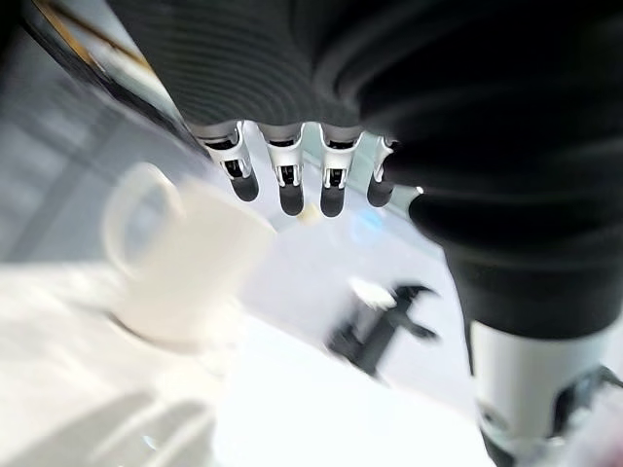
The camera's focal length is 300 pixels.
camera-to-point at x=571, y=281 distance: 6.0 cm
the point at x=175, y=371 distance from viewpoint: 19.6 cm
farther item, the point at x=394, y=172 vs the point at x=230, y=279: The point at x=230, y=279
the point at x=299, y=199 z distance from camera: 16.6 cm
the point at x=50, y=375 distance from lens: 15.7 cm
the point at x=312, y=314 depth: 57.5 cm
